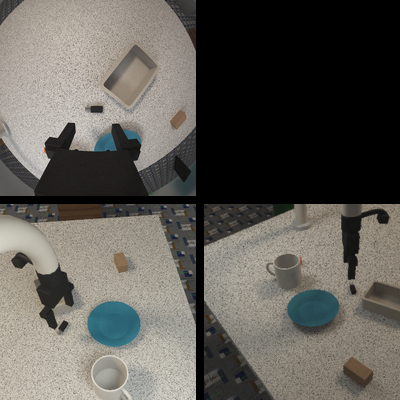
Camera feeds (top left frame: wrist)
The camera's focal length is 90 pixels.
Is distance camera to point [53, 16] smaller than 8 centimetres?
Answer:
No.
Could you estimate how far the box seen at [178, 119] is from the camera? Use cm. Digits only.
Answer:
23.3
Camera distance of point [20, 125]? Use cm. Digits only.
Answer:
26.2
More than 50 centimetres between the camera and the plug seen at [94, 109]?
Answer:
No.
Estimate depth: the tray seen at [130, 75]. Use cm. Digits only.
Answer:
23.1
